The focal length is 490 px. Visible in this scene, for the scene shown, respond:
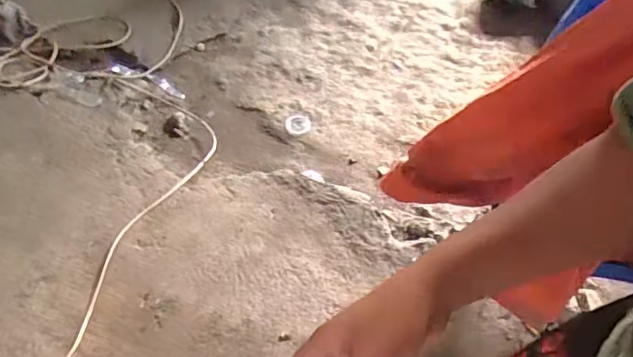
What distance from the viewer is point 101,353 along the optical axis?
1135 mm

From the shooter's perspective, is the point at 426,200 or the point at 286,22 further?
the point at 286,22

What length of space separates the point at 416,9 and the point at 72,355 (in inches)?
65.02

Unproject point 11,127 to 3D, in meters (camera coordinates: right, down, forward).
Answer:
(-0.873, -0.147, 1.413)

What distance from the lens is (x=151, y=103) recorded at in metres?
1.606

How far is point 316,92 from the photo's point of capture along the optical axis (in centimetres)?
174.2

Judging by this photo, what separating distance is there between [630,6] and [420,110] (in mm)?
1052

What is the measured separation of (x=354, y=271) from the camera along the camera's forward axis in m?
1.324

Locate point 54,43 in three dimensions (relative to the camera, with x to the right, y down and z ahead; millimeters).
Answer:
(-888, -459, 1675)

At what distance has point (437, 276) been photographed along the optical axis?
0.363 m

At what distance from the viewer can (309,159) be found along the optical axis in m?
1.596

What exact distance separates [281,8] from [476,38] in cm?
77.6

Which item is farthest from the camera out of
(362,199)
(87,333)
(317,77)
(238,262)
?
(317,77)

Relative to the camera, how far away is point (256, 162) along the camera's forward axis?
5.133 ft

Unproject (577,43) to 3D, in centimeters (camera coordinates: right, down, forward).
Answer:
(39.3, -20.4, 74.4)

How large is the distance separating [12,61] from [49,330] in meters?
0.934

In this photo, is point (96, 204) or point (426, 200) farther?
point (96, 204)

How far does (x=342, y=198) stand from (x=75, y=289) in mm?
723

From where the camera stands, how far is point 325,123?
1664 mm

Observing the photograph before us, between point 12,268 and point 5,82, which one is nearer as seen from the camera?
point 12,268

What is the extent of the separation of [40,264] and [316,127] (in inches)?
35.11

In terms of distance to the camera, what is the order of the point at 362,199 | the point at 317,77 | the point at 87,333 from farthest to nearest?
the point at 317,77
the point at 362,199
the point at 87,333

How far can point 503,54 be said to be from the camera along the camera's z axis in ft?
6.293
